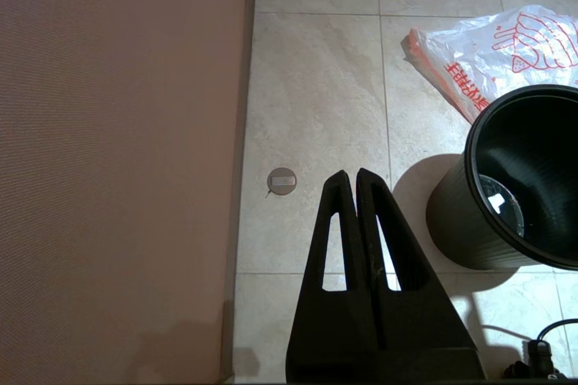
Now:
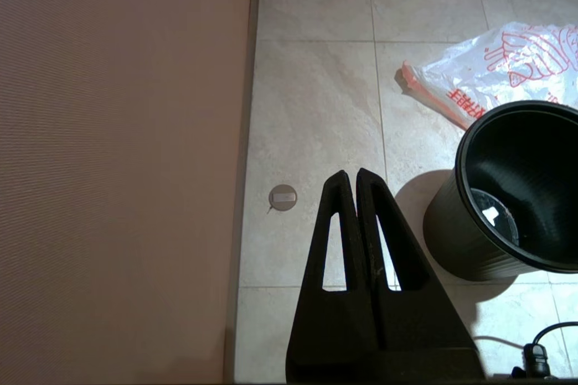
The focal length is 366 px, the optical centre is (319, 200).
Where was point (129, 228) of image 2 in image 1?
[116, 226]
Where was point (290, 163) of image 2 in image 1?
[290, 145]
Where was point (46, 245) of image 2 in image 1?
[16, 258]
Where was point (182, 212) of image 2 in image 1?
[175, 203]
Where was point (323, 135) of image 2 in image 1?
[324, 116]
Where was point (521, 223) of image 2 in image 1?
[527, 210]
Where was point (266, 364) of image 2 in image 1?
[264, 351]
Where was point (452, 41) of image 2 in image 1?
[463, 16]
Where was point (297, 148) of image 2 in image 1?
[296, 129]
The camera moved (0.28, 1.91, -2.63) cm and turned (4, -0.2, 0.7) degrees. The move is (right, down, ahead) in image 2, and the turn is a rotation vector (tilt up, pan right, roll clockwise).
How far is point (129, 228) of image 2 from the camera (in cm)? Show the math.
In image 1: (116, 226)
Lens distortion: small
With the camera's turn undone = (116, 226) rotated by (-4, 0.2, -0.7) degrees = (117, 254)
Parallax in y = 254 - 228 = 26 px
Pixels from centre = 254 - 200 = 54 px
Depth = (focal length * move down - pixels from centre * move ahead) / parallax = (366 * 1.91 - 54 * (-2.63)) / 26 = (699.06 - (-142.02)) / 26 = 841.08 / 26 = 32.3 cm
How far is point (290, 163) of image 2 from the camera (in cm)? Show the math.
In image 1: (290, 145)
Lens distortion: small
With the camera's turn undone = (290, 145) rotated by (-4, 0.2, -0.7) degrees = (291, 171)
Parallax in y = 171 - 163 = 8 px, too small to triangulate
Depth ~ 79.9 cm
